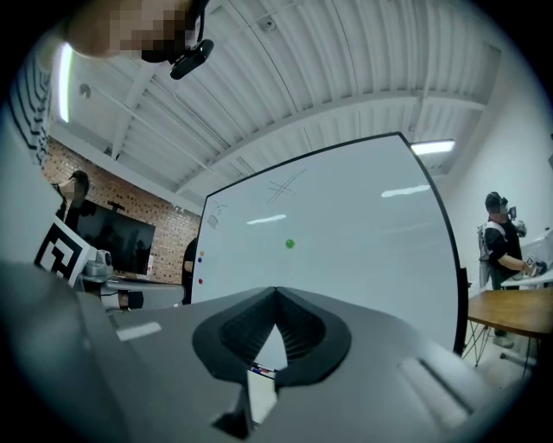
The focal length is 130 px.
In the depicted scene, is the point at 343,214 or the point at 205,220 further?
the point at 205,220

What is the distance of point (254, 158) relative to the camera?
217.2 cm

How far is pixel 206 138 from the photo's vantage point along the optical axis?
1607mm

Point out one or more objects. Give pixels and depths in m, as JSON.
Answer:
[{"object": "green magnet", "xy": [289, 243], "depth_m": 0.475}]

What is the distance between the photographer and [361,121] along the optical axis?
4.818 feet

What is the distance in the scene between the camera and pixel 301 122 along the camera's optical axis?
1.456 m

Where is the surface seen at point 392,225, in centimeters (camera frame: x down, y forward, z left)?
(1.9, 32.6, -35.8)

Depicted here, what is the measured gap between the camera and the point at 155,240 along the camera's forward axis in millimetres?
2131

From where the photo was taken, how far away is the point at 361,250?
35.2 cm

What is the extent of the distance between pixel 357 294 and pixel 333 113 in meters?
1.925

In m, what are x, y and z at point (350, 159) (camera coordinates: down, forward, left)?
(-0.243, 0.464, -0.298)

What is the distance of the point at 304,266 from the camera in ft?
1.376

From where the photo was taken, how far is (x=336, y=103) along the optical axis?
4.075 feet

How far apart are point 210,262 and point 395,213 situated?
0.852 metres

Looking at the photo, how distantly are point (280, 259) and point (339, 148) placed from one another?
1.744ft

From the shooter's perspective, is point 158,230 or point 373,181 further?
point 158,230

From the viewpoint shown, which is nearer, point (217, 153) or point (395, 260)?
point (395, 260)

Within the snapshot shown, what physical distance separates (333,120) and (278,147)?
0.933 meters
